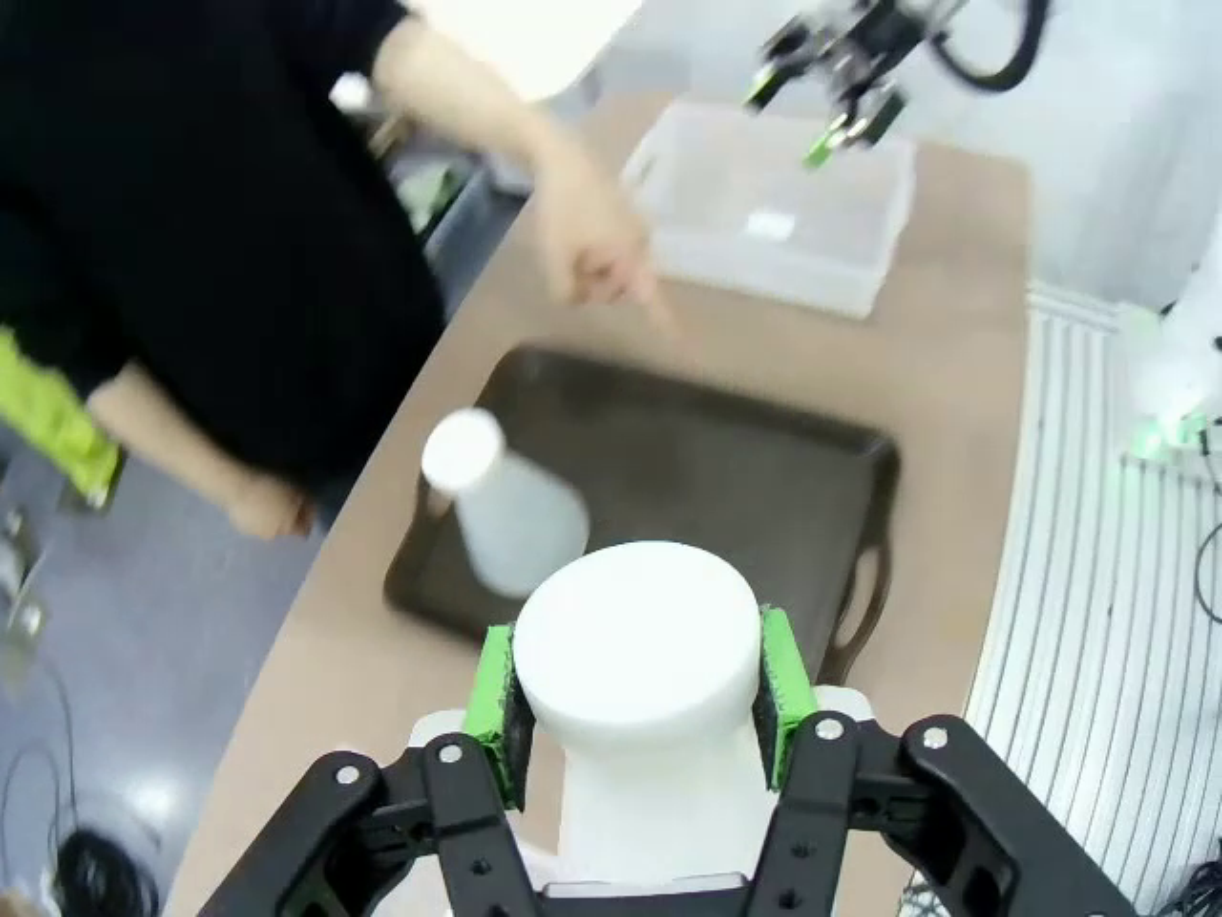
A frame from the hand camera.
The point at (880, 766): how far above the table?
43.0 cm

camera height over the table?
54.7 cm

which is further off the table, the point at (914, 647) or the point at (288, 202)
The point at (288, 202)

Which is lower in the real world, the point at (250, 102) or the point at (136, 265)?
The point at (136, 265)

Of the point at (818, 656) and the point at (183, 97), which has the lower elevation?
The point at (818, 656)

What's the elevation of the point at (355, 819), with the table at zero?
44.8 cm

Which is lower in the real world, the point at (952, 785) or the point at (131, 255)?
The point at (131, 255)

